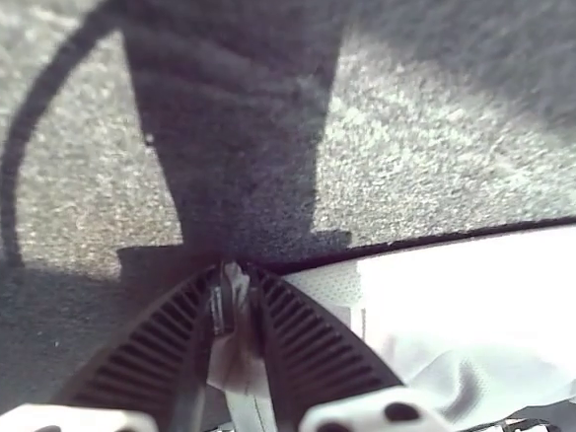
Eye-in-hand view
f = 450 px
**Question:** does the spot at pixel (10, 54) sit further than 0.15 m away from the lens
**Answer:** No

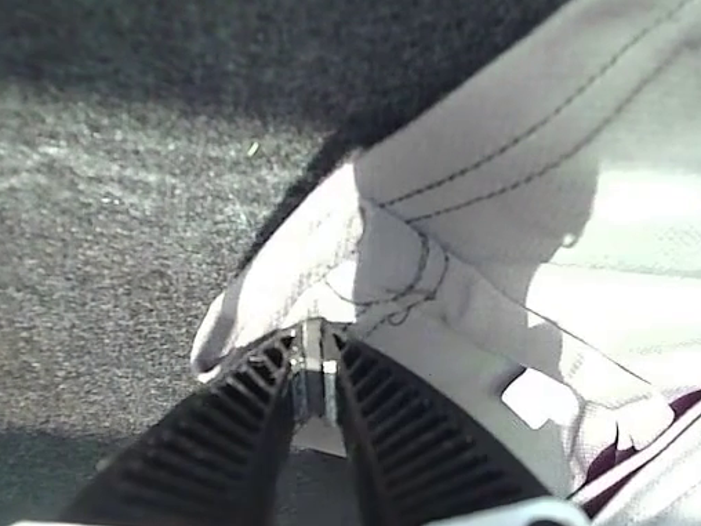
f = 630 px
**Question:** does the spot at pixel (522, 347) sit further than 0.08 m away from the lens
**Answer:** Yes

